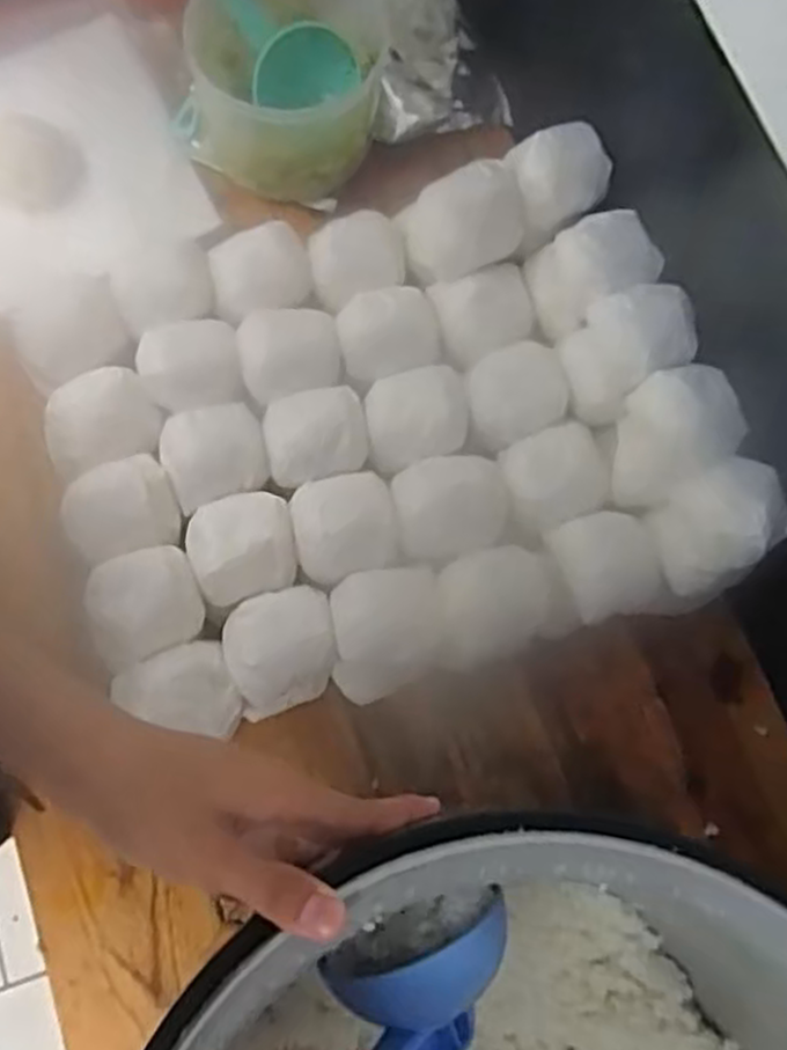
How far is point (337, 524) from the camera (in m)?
0.639
